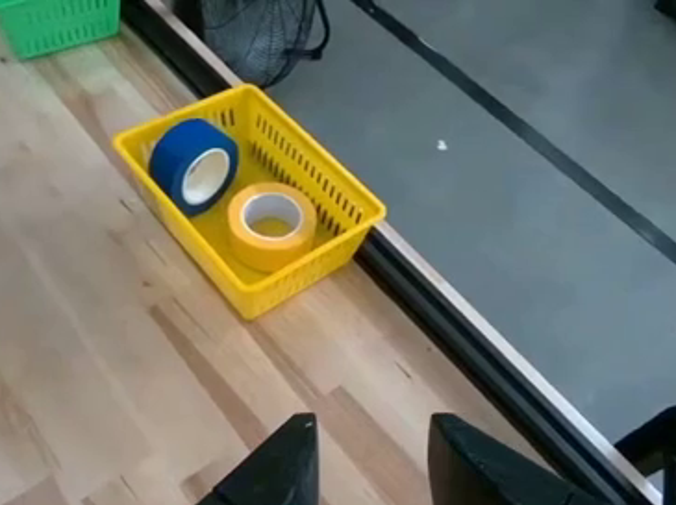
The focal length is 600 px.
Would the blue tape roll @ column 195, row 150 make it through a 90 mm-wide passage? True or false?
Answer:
True.
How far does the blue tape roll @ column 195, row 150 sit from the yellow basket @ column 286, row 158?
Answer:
73 mm.
